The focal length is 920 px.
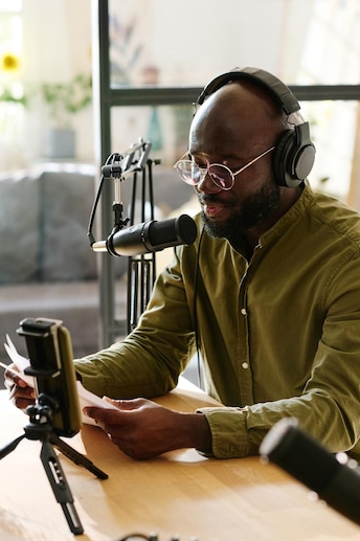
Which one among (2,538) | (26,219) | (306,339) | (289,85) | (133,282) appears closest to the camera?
(2,538)

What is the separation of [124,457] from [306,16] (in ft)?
7.62

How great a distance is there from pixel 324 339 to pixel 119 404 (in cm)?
36

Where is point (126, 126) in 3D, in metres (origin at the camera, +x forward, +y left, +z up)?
(3.19, 0.19, 0.50)

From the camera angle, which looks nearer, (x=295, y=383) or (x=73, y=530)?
(x=73, y=530)

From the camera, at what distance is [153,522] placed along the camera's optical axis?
1203mm

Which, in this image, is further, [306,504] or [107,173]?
[107,173]

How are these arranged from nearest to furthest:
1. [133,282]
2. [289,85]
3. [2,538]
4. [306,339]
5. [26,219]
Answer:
[2,538], [306,339], [133,282], [289,85], [26,219]

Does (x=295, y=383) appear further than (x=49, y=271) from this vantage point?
No

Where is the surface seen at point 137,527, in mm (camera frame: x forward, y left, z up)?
(1187, 55, -333)

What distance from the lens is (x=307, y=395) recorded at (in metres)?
1.49

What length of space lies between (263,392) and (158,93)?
1592 mm

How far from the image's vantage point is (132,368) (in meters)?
1.77

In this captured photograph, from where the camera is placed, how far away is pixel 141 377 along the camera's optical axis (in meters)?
1.77

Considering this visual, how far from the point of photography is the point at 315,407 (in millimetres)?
1458

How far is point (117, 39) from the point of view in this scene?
3207 millimetres

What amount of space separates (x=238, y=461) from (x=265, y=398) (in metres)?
0.35

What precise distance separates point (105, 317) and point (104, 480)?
191 centimetres

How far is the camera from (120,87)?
122 inches

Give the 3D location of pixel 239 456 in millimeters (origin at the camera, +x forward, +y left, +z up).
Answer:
(1444, -93, -292)

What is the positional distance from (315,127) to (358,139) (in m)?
0.18

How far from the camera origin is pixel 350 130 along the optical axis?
3325 millimetres

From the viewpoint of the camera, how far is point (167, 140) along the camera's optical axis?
13.4ft
